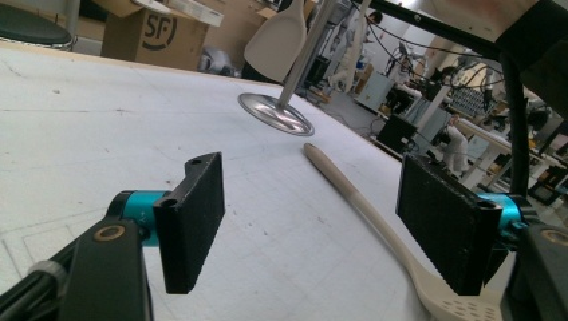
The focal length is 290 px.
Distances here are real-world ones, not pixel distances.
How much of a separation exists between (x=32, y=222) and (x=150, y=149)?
11.6 cm

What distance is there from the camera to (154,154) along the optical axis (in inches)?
10.25

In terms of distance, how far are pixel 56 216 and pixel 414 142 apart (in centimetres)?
336.9

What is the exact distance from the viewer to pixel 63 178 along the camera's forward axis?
0.633ft

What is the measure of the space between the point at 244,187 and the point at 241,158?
56 mm

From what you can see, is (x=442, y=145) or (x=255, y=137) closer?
(x=255, y=137)

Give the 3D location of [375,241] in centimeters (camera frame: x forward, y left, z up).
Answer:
(30.2, -9.6, -8.5)

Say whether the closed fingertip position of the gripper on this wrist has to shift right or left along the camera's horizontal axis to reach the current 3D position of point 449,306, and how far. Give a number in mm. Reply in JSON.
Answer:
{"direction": "right", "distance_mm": 126}

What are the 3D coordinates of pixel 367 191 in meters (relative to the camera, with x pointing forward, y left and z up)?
(0.404, -0.116, -0.044)

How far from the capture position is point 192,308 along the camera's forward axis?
15.7 centimetres

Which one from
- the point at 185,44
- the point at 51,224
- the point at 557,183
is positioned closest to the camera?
the point at 51,224

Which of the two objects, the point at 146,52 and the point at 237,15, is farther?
the point at 237,15

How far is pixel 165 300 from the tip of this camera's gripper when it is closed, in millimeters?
107

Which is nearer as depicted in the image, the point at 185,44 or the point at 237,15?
the point at 185,44

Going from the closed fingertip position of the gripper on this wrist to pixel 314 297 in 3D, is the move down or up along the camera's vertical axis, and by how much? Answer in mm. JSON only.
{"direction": "down", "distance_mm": 88}

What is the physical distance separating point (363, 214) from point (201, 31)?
196.5 centimetres

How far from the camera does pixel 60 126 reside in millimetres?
237

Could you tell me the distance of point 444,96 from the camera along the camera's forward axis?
3.07m

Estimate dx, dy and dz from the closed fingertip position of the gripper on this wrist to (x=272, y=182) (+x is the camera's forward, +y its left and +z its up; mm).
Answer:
(198, 22, -16)

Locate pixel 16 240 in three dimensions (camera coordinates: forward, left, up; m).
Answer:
(0.147, 0.136, -0.041)

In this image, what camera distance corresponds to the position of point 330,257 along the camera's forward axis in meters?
0.25

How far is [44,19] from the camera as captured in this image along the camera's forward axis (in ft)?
3.30

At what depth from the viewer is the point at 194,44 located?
195.8 cm

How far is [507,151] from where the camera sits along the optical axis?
2.33 metres

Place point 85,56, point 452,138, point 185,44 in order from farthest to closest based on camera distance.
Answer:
point 452,138 > point 185,44 > point 85,56

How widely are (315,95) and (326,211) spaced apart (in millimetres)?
3518

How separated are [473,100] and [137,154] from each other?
11.894 feet
